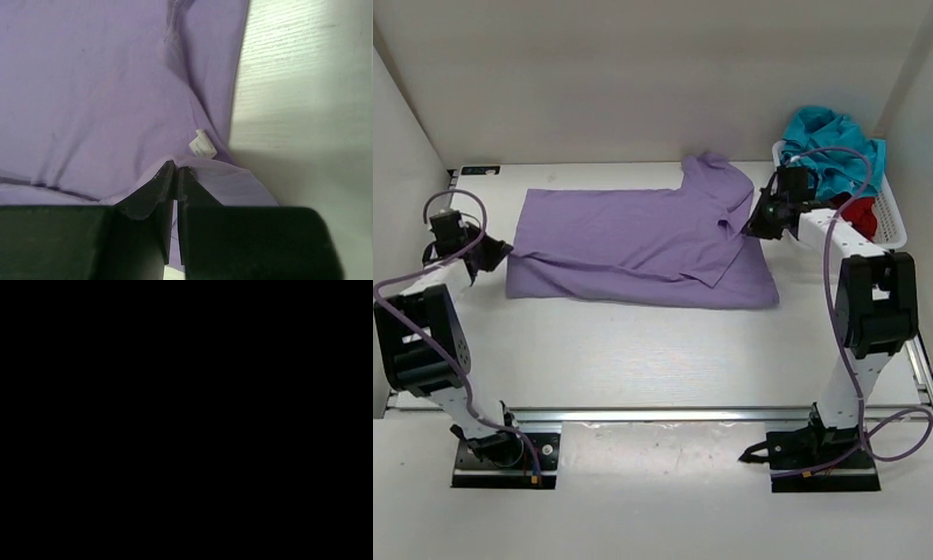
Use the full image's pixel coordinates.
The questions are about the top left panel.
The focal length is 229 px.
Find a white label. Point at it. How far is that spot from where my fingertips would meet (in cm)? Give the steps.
Where the fingertips would meet: at (176, 168), depth ~ 14.9 cm
White label: at (202, 145), depth ~ 21.2 cm
Ahead = object depth - fingertip depth = 21.2 - 14.9 = 6.3 cm
Right of the fingertips ~ 2.1 cm
Down from the fingertips ~ -1.5 cm
Total distance = sqrt(ahead**2 + right**2 + down**2) = sqrt(6.3**2 + 2.1**2 + (-1.5)**2) = 6.8 cm
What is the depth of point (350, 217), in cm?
18.7
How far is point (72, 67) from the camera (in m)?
0.281
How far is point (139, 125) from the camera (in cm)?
25.6
